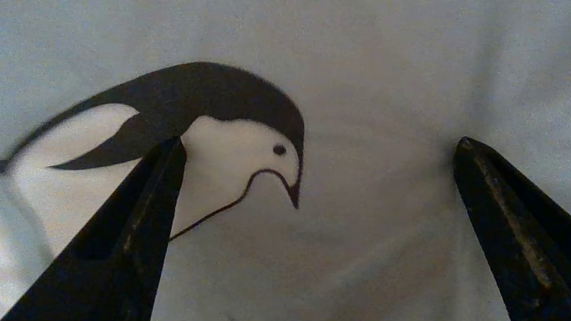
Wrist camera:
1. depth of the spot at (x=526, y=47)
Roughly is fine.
Roughly 12 centimeters.
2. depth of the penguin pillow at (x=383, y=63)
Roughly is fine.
Roughly 13 centimeters.
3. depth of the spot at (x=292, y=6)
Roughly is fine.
Roughly 13 centimeters.
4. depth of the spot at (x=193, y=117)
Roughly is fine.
Roughly 14 centimeters.
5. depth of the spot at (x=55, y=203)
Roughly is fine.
Roughly 14 centimeters.
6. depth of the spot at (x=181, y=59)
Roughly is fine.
Roughly 14 centimeters.
